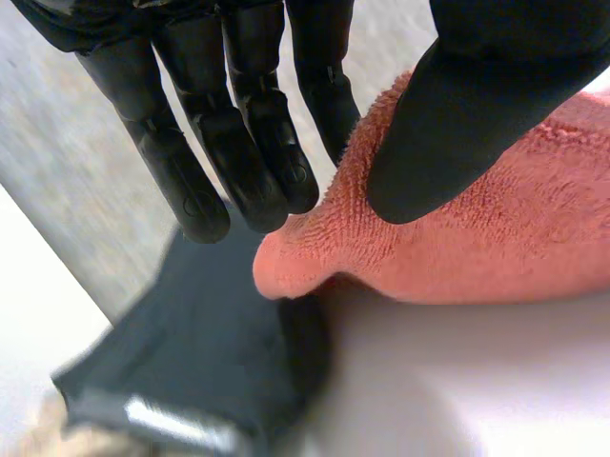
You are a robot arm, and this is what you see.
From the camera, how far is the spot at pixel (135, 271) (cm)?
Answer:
The spot at pixel (135, 271) sits about 66.8 cm away.
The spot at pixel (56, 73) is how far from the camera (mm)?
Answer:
It's roughly 586 mm from the lens.
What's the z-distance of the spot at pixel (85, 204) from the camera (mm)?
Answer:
The depth is 631 mm.
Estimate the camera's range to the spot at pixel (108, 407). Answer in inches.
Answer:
Close to 9.5 in.
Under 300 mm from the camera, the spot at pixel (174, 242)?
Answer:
no
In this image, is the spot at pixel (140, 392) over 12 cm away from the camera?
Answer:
yes
